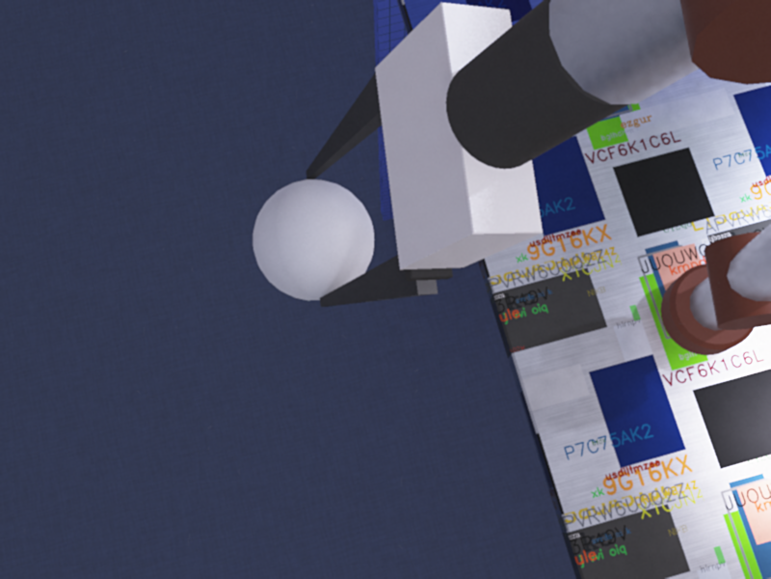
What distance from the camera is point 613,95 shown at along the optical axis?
0.27 metres

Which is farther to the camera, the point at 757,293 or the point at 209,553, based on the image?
the point at 209,553

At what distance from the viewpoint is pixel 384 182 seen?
1529 mm

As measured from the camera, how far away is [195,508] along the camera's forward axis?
1.59 m

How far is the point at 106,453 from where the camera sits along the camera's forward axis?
161.7 cm

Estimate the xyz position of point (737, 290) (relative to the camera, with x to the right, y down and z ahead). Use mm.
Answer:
(262, 1, 689)

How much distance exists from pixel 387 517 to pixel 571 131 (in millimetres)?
1359

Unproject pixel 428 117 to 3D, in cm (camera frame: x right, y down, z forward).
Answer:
(1.7, -6.6, 35.7)

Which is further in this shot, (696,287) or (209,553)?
(209,553)

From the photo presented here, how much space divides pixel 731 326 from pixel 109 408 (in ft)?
3.95

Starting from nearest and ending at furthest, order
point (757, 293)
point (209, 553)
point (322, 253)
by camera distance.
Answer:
point (322, 253) → point (757, 293) → point (209, 553)

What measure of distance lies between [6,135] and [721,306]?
1.48 meters

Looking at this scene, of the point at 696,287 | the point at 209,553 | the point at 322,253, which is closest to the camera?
the point at 322,253

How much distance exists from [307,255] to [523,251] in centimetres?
39.4

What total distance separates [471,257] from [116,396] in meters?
1.38

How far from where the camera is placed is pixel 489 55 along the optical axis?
30.9cm

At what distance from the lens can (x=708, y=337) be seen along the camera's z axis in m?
0.78

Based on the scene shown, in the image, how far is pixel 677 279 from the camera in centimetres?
79.9

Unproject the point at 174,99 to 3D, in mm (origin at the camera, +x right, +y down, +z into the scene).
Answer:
(-405, -364, 1781)

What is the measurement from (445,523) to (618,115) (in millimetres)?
917

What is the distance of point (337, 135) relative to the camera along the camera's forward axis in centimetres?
46.9

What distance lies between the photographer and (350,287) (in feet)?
1.52
